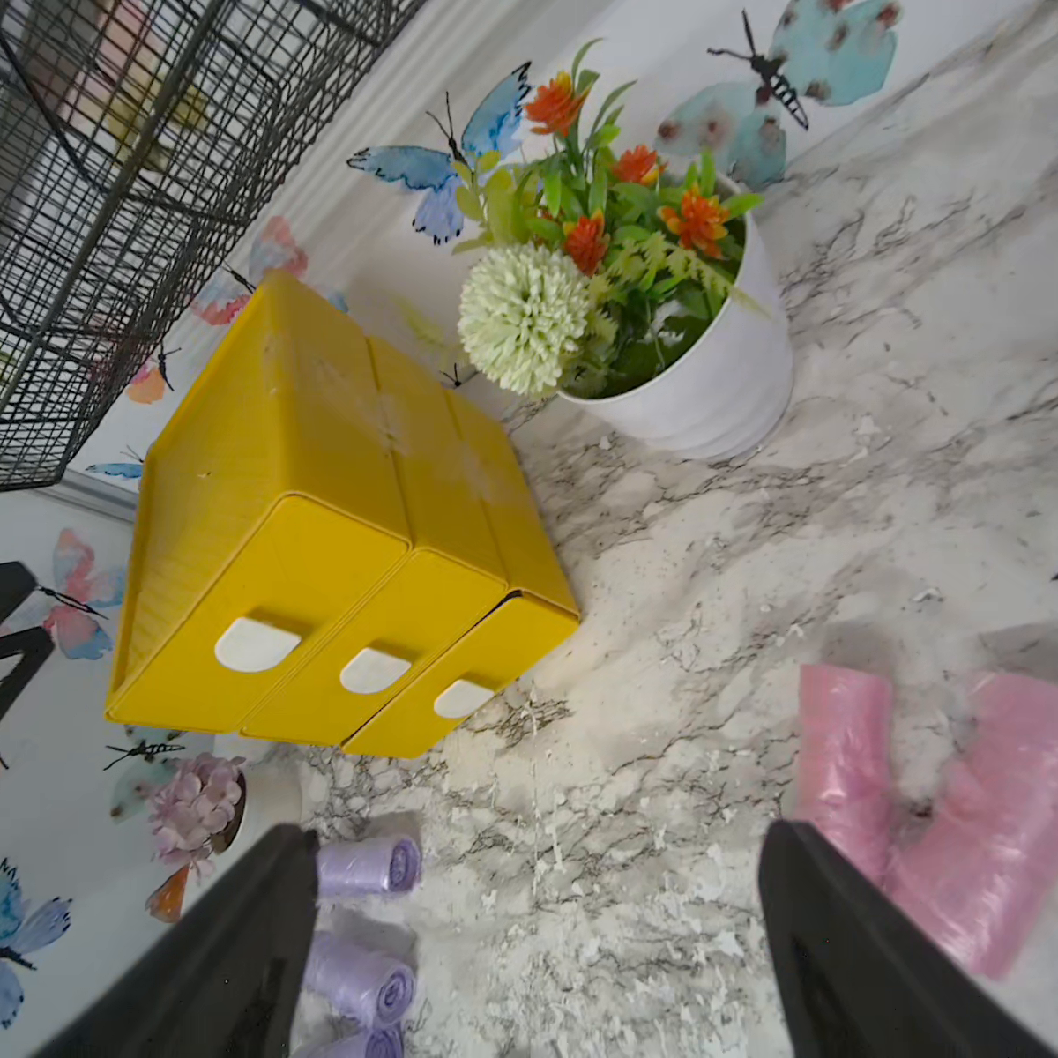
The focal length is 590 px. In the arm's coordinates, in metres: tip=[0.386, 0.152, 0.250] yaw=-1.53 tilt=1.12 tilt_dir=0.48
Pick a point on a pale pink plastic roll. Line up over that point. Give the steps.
Pale pink plastic roll: pixel (1050, 755)
Going straight down, the gripper lands at: (882, 870)
Offset right in the picture ≈ 0.067 m
Offset up in the picture ≈ 0.035 m
Picture right, in the arm's axes = (cos(yaw), sin(yaw)) = (cos(-1.53), sin(-1.53)) = (0.041, -0.999)
Picture up, in the arm's axes = (-sin(yaw), cos(yaw)) = (0.999, 0.041)
Move = offset right · picture right + offset up · picture up = 0.067 · (0.041, -0.999) + 0.035 · (0.999, 0.041) = (0.038, -0.065) m
Target = tip + move = (0.386, 0.152) + (0.038, -0.065) = (0.424, 0.087) m
Distance to move = √(0.038² + (-0.065)²) = 0.075 m
Lined up to begin with (within 0.02 m)? 0.075 ≥ 0.02, so no
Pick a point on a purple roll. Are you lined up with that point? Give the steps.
Purple roll: pixel (362, 979)
Going straight down, the gripper lands at: (882, 870)
Offset right in the picture ≈ -0.333 m
Offset up in the picture ≈ -0.065 m
Picture right, in the arm's axes = (cos(yaw), sin(yaw)) = (cos(-1.53), sin(-1.53)) = (0.041, -0.999)
Picture up, in the arm's axes = (-sin(yaw), cos(yaw)) = (0.999, 0.041)
Move = offset right · picture right + offset up · picture up = -0.333 · (0.041, -0.999) + (-0.065) · (0.999, 0.041) = (-0.079, 0.330) m
Target = tip + move = (0.386, 0.152) + (-0.079, 0.330) = (0.307, 0.482) m
Distance to move = √((-0.079)² + 0.330²) = 0.339 m
Lined up (within 0.02 m)? 0.339 ≥ 0.02, so no
